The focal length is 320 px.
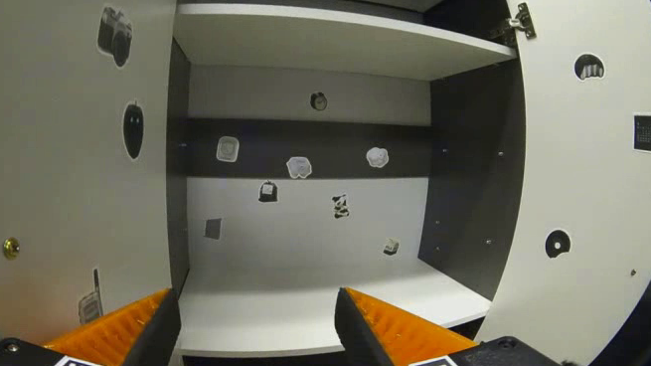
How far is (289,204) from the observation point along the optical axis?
0.611m

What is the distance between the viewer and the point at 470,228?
0.504m

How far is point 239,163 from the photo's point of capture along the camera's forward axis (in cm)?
57.6

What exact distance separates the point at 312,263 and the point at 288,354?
29.5 centimetres

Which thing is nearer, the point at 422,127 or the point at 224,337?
the point at 224,337

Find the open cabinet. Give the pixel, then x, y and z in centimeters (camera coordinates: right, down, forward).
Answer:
(319,40), at (-0.1, -20.8, 37.5)

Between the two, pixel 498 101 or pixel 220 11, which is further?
pixel 498 101

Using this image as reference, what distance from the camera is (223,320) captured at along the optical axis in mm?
404

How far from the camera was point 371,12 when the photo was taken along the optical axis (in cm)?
55.7

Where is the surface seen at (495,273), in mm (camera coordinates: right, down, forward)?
(271, 161, 429)

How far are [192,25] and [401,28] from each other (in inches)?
9.59

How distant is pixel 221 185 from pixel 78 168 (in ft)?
1.527

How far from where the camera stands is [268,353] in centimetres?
35.0

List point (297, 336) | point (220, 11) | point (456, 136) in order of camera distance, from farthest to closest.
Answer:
point (456, 136) > point (297, 336) > point (220, 11)

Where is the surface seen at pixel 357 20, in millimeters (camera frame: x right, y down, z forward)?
(44, -201, 310)

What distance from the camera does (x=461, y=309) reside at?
0.433 meters

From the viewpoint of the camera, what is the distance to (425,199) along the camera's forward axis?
0.648m

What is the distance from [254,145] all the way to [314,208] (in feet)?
0.590
